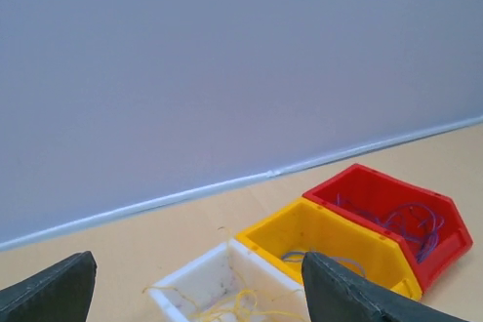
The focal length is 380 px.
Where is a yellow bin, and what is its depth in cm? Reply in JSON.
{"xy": [304, 225], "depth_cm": 50.9}
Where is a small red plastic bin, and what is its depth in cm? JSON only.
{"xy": [361, 194], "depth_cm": 56.3}
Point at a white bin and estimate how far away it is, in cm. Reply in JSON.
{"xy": [209, 279], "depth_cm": 44.1}
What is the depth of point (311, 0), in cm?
57.2
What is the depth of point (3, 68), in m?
0.497
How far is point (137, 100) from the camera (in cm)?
57.7
